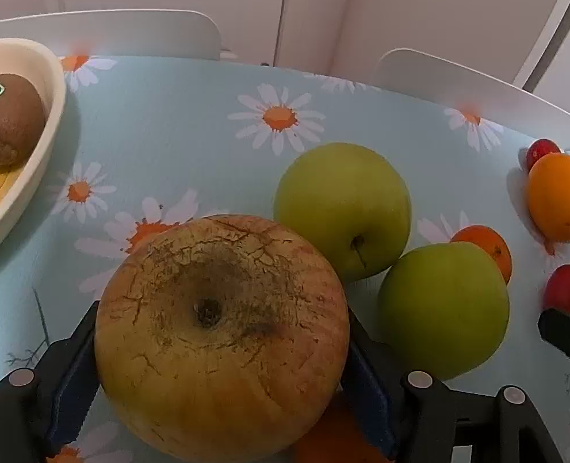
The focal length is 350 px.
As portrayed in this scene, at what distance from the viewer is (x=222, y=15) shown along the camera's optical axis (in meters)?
0.964

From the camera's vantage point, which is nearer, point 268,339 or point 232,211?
point 268,339

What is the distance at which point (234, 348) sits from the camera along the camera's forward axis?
70mm

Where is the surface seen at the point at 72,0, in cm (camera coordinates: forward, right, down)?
(83.3, -67.3, -77.7)

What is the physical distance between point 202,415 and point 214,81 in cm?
18.9

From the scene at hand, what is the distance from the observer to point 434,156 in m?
0.205

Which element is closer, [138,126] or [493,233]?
[493,233]

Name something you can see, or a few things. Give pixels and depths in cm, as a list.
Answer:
- big russeted yellow-red apple (222, 336): 7.2 cm

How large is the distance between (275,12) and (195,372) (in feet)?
3.738

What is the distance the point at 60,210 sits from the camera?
0.143 meters

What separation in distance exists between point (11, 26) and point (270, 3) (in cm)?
96.0

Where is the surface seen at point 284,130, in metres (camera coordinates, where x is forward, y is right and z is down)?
(0.190, 0.001, -0.055)

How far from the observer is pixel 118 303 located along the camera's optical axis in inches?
3.05

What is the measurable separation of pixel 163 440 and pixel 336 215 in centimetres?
8.4

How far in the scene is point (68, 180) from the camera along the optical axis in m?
0.151

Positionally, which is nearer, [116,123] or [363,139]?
[116,123]

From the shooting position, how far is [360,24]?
2.649ft

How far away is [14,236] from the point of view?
0.131m
